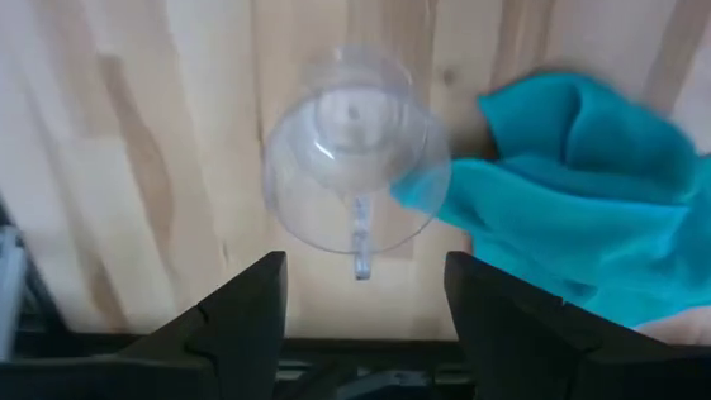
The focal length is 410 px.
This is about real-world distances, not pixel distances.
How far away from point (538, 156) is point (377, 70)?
95 millimetres

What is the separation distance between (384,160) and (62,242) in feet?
0.77

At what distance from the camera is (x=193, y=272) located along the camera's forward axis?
0.30 meters

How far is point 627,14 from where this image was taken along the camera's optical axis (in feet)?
0.67

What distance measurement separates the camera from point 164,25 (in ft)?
0.68

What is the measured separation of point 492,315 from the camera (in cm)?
8.5

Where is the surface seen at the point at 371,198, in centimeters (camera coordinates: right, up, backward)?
(1.0, 0.1, -26.1)

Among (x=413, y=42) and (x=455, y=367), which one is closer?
(x=413, y=42)

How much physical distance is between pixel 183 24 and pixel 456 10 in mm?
138

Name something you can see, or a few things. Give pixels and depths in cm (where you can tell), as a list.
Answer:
- clear cup [352, 162]
- teal cloth [593, 200]: 20.6 cm

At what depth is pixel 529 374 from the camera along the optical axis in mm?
74

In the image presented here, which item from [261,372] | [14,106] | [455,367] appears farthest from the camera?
[455,367]

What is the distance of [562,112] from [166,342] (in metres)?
0.22

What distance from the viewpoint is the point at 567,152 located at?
0.755 feet

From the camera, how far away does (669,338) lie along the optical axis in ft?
1.07

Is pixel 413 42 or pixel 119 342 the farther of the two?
pixel 119 342

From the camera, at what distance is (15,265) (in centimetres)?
27.9

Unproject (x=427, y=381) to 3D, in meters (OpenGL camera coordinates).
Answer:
(0.055, -0.140, -0.320)
